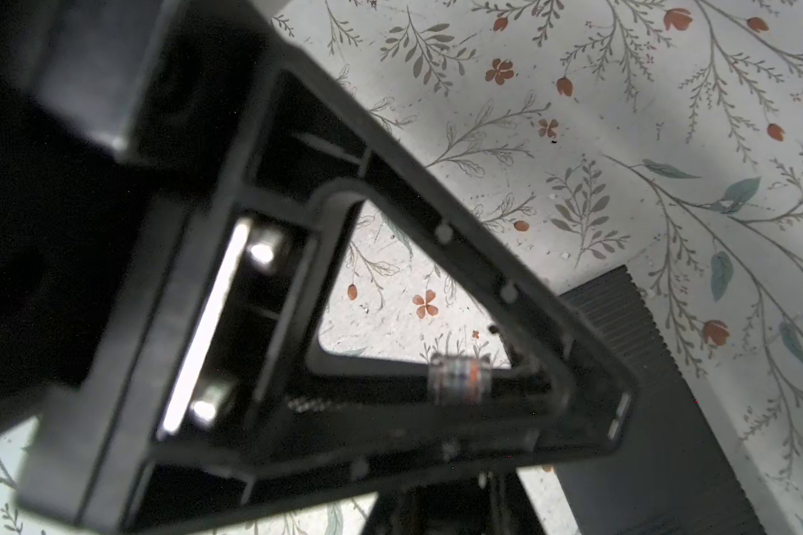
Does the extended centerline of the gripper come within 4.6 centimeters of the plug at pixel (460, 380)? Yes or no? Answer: Yes
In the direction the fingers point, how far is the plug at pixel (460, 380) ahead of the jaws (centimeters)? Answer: 0.6 centimeters
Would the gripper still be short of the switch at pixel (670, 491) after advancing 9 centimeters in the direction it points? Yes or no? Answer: No
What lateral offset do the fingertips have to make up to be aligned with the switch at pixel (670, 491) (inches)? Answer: Right 3.5 inches
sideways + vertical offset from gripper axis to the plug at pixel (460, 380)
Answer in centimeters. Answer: Right 0.3 centimeters, up 2.0 centimeters
